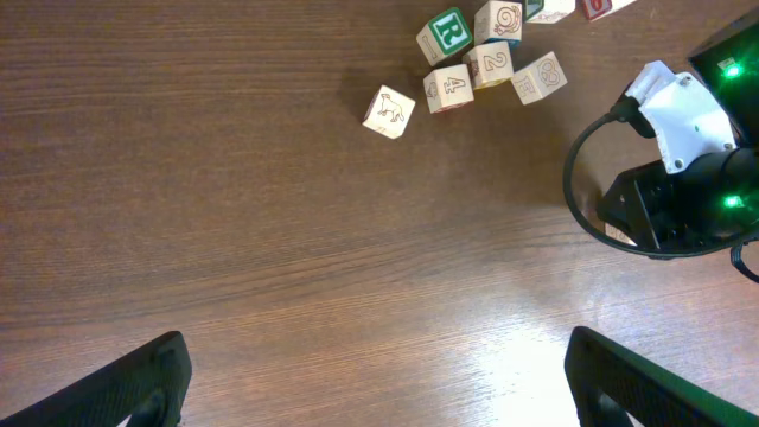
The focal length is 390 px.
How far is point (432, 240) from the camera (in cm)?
35.0
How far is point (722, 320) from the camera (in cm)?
42.4
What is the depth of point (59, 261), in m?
0.289
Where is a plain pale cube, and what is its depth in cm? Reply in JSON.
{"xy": [391, 107], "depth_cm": 30.3}
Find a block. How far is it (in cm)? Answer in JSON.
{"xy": [444, 37], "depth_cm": 30.8}
